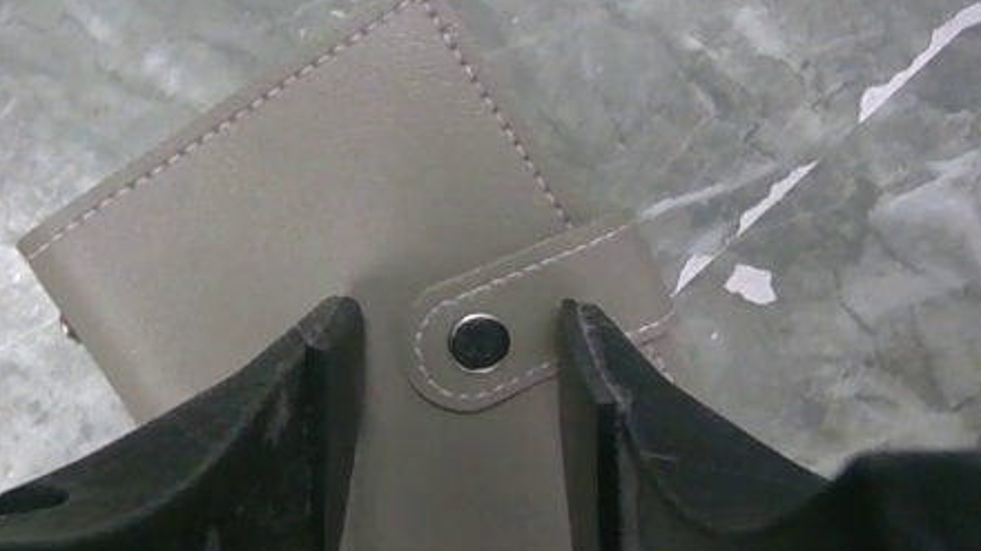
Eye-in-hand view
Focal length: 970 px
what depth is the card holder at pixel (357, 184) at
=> 15.3 centimeters.
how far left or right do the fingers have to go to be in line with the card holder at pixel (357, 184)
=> 1.6 centimeters to the left.
